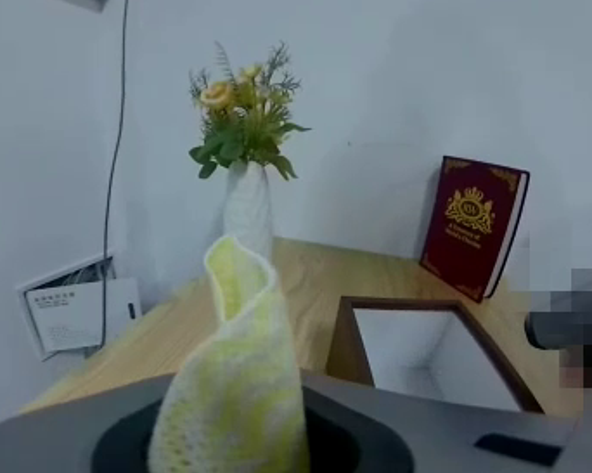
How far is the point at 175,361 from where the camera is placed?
0.257 m

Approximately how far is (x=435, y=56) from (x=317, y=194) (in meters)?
0.381

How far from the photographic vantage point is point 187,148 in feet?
2.066

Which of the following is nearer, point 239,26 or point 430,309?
point 430,309

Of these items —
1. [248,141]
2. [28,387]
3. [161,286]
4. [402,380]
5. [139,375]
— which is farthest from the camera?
[161,286]

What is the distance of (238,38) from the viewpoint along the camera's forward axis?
1.739 ft

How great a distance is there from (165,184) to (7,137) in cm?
42.4

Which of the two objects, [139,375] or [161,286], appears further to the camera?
[161,286]

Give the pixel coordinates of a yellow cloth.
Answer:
[238,402]

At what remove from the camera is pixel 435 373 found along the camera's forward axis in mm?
257

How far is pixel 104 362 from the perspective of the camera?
0.230 meters

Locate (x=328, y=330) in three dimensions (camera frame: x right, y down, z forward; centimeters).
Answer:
(4.5, 12.3, 34.0)

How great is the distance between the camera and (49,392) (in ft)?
0.568

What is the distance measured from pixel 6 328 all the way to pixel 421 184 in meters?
0.999

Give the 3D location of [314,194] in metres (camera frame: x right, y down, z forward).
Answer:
(0.042, -0.094, 0.592)

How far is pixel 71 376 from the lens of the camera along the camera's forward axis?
199 mm

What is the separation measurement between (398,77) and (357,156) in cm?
18.5

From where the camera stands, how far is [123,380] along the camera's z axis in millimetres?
216
